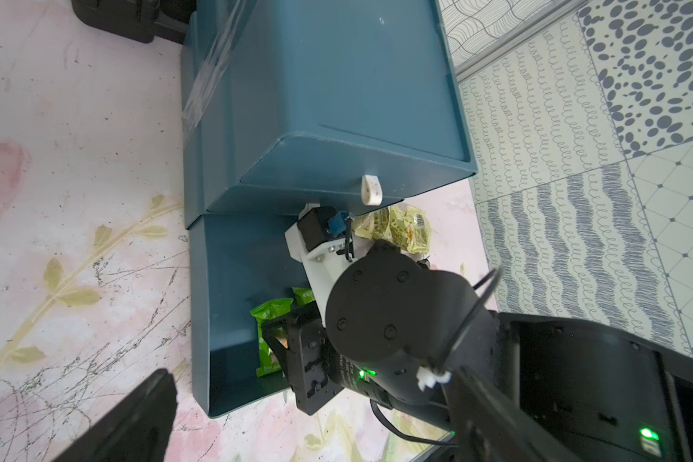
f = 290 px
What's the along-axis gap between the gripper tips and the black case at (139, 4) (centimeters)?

28.4 centimeters

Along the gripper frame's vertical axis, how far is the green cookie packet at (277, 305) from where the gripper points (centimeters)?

Down by 14.7 centimeters

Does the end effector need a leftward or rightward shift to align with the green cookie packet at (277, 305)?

Left

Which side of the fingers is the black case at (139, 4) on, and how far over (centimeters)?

Left by 17.1 centimeters

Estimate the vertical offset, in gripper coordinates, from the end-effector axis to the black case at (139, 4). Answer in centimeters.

Up by 13.8 centimeters

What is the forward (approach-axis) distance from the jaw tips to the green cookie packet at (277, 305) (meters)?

0.198 meters

